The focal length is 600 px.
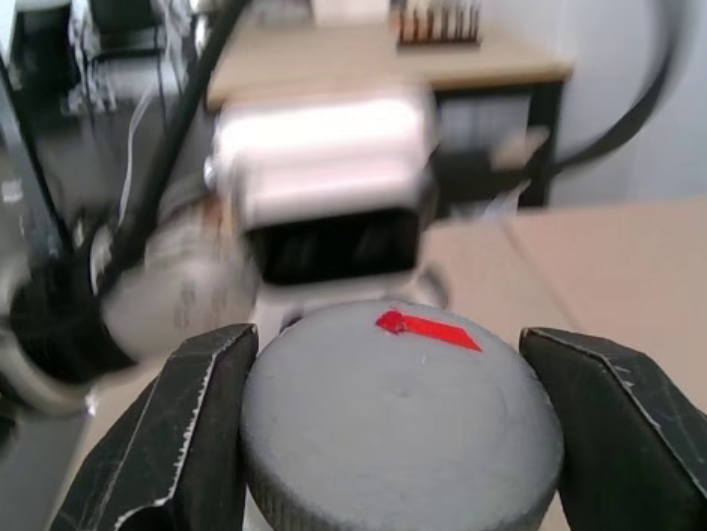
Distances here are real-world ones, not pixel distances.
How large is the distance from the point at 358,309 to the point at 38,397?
20.8cm

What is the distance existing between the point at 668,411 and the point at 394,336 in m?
0.045

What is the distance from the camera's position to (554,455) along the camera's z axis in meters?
0.081

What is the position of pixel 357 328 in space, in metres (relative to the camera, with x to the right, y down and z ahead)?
(0.001, 0.011, 0.104)

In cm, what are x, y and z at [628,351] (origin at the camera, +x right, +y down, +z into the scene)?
(3.7, 1.2, 8.1)

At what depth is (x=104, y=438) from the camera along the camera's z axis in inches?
2.57

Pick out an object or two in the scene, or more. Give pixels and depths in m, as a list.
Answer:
- lid (394, 433): 0.082 m

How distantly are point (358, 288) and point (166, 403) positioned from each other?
0.316 feet

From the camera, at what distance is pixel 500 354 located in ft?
0.318

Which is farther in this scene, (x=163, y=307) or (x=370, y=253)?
(x=163, y=307)

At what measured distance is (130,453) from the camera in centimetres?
6.3

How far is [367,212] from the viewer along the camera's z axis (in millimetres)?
135

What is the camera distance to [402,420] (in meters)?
0.084

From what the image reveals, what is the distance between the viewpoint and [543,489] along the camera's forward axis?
78mm

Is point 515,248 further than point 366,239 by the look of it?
Yes

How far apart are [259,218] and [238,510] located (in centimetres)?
6.7

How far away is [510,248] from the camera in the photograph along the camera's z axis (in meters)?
0.637

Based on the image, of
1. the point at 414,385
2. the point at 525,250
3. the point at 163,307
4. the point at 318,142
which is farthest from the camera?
the point at 525,250
